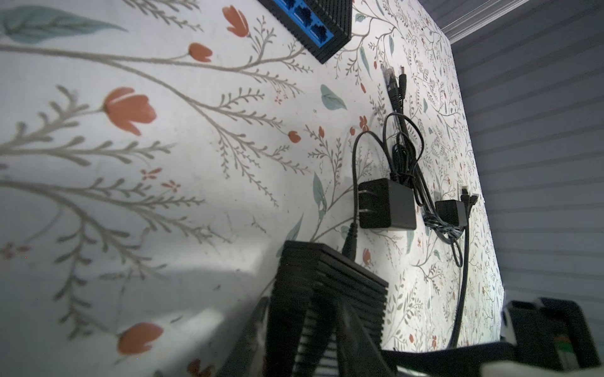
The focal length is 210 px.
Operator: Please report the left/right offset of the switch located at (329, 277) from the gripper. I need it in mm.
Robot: 14 right
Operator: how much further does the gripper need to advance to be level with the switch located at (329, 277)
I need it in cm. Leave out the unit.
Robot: 0.9
